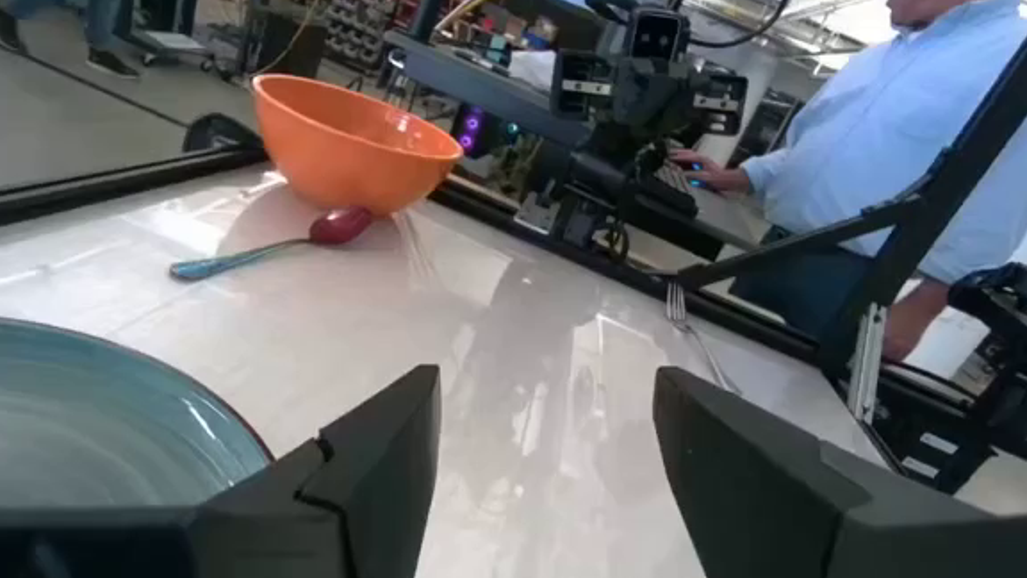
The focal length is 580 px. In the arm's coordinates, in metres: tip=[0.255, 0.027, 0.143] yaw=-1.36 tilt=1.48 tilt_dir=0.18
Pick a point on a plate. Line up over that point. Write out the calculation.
Plate: pixel (66, 391)
Going straight down, the gripper lands: below the image
Gap right in the image ~ -0.152 m
Gap up in the image ~ 0.109 m
Image right, in the arm's axes = (cos(yaw), sin(yaw)) = (cos(-1.36), sin(-1.36)) = (0.209, -0.978)
Image up, in the arm's axes = (-sin(yaw), cos(yaw)) = (0.978, 0.209)
Move = gap right * image right + gap up * image up = -0.152 * (0.209, -0.978) + 0.109 * (0.978, 0.209) = (0.075, 0.171) m
New position = tip + move = (0.255, 0.027) + (0.075, 0.171) = (0.330, 0.198) m
Length of the move = sqrt(0.075**2 + 0.171**2) = 0.187 m
Lined up before the move (within 0.02 m)? 0.187 >= 0.02, so no
